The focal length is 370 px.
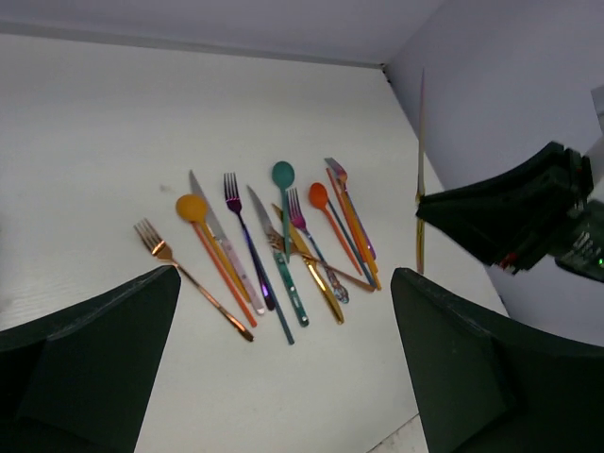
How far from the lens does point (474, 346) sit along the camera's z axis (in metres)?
0.079

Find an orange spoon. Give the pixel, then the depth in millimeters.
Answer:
(318, 195), 632 millimeters

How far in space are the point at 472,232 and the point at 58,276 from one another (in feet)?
1.427

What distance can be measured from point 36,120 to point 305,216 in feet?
1.298

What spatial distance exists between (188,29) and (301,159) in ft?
0.965

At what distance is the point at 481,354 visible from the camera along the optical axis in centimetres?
7.6

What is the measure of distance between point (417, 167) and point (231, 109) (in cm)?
43.1

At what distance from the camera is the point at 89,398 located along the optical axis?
0.087m

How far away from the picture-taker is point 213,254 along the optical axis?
0.508 m

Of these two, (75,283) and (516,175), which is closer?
(516,175)

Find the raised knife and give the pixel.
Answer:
[421, 189]

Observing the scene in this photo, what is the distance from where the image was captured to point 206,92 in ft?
2.031

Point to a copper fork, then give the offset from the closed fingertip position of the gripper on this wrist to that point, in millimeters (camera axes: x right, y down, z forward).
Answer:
(189, 278), offset (-136, 44, 330)

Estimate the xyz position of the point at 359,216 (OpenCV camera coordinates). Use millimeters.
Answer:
(111, -28, 676)

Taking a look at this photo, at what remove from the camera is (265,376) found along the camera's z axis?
1.575 feet

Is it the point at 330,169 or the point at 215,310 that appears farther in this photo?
the point at 330,169

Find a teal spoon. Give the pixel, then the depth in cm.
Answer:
[283, 175], 61.5 cm

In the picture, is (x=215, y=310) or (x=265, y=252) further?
(x=265, y=252)

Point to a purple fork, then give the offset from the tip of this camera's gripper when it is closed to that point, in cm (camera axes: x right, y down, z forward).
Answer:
(247, 243), offset (-6.9, 0.1, 39.2)

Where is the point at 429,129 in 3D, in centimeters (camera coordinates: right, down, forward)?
(32.2, -25.0, 89.9)

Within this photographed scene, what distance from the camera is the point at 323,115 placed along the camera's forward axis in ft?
2.428

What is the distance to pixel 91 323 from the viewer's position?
88 mm
